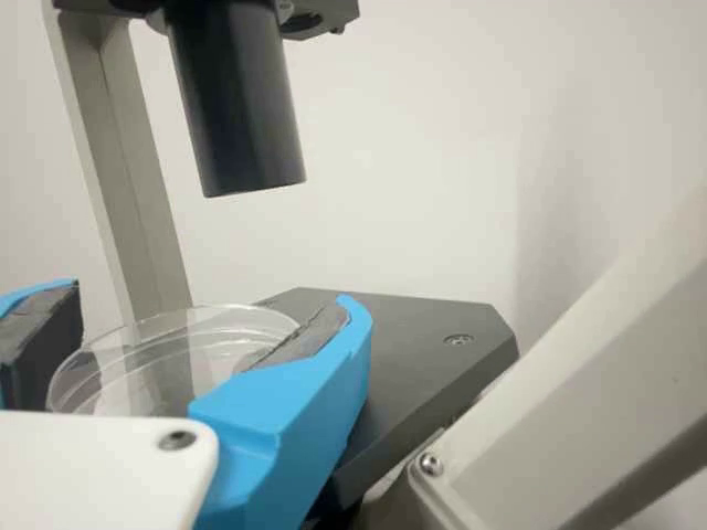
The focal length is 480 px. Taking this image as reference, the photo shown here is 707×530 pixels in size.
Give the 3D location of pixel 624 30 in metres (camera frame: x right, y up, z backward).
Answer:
(0.134, 0.116, -0.242)

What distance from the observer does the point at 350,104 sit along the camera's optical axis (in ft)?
1.067

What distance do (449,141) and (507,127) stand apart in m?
0.037

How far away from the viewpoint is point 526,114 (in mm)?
278

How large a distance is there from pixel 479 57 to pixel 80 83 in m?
0.226

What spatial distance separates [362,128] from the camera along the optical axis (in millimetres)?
328

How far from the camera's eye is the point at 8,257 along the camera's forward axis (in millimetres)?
904

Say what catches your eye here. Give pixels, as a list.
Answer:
- black stage [420,352]
- petri dish [156,352]

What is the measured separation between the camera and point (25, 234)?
2.855 feet

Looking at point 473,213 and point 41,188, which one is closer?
point 473,213

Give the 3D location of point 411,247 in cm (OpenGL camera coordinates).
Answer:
(4.0, 1.1, -33.5)

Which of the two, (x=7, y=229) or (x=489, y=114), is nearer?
(x=489, y=114)

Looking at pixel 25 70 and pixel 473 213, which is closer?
pixel 473 213

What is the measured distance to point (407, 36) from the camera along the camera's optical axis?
30.0 centimetres

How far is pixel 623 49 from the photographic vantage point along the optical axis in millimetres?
245

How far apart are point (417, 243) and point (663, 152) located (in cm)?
14.8

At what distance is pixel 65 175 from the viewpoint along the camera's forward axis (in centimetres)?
79.7
